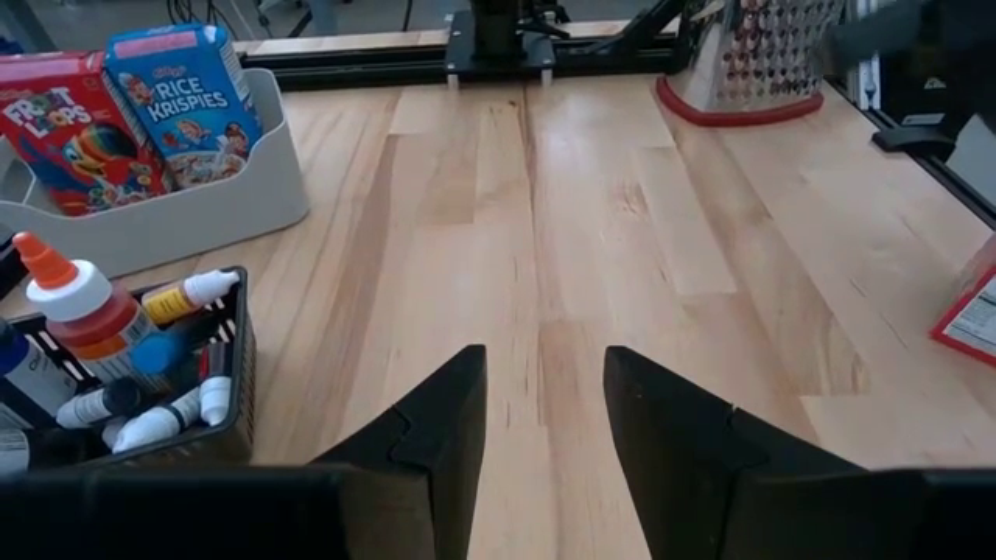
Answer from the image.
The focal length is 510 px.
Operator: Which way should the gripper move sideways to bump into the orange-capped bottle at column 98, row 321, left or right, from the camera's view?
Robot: left
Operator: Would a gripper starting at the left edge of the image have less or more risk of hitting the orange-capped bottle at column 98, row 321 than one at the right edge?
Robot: more
